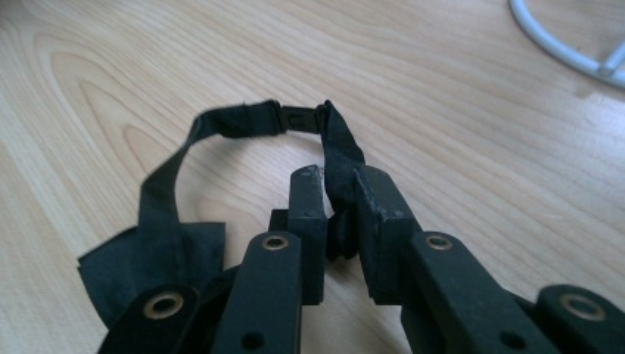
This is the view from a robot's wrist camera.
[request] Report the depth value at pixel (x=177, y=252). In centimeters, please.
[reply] Approx. 9.4 cm
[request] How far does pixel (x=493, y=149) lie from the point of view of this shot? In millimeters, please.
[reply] Approx. 125 mm
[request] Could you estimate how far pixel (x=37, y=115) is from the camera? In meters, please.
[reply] Approx. 0.161 m
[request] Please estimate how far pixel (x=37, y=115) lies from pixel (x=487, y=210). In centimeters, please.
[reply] Approx. 21.1 cm
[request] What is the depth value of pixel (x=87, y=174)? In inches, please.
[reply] Approx. 5.5 in
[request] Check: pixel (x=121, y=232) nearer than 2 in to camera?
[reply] No
